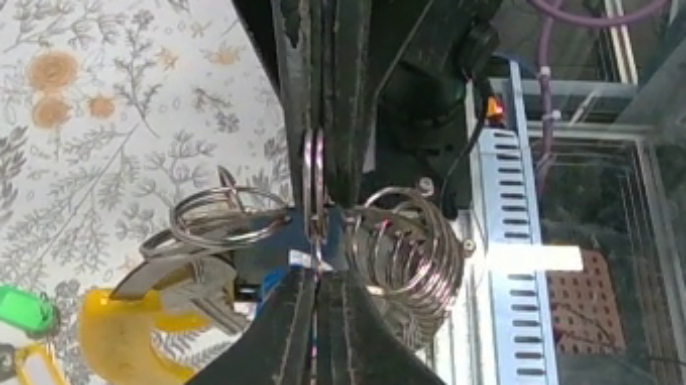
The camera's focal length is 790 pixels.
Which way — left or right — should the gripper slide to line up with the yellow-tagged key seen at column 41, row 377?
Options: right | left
left
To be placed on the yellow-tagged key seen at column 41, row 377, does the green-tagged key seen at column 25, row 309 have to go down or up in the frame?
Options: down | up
down
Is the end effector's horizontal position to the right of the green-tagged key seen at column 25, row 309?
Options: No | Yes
Yes
